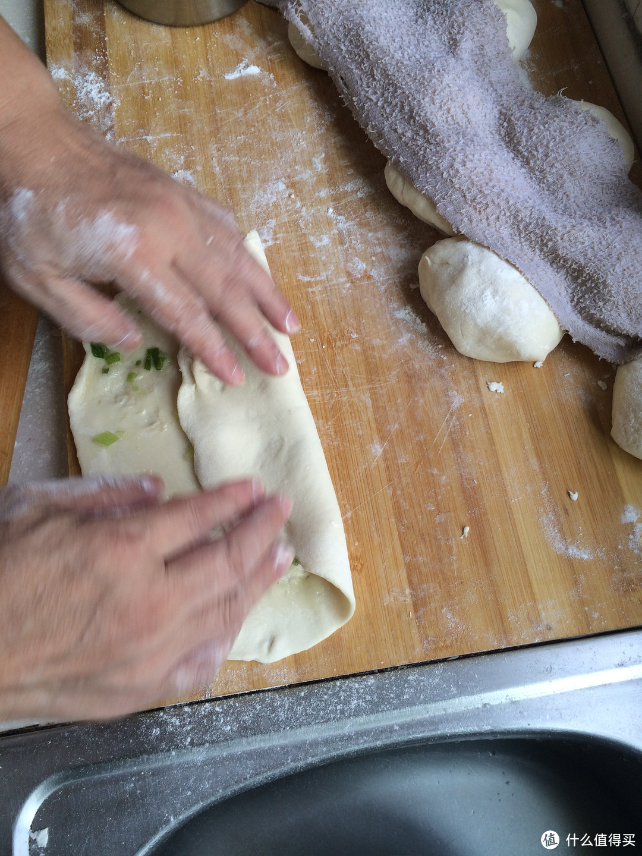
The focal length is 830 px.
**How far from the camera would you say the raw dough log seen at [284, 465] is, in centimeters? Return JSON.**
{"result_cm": 48.4}

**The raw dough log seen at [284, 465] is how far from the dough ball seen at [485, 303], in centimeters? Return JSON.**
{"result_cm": 15.5}

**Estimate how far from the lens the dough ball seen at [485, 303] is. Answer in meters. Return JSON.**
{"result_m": 0.499}

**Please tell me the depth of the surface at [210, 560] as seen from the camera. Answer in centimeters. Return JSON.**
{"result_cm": 37.1}

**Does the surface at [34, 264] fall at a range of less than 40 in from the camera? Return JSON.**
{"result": true}

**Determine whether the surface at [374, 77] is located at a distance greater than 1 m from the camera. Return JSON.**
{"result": false}

